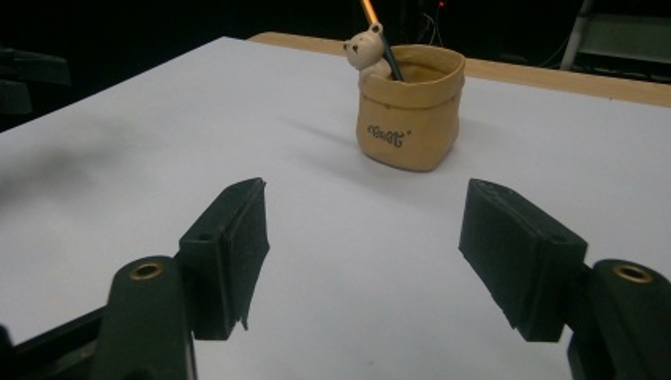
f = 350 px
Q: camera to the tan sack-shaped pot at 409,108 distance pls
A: 24.1 centimeters.
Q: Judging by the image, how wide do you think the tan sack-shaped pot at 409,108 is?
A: 7.3 centimeters.
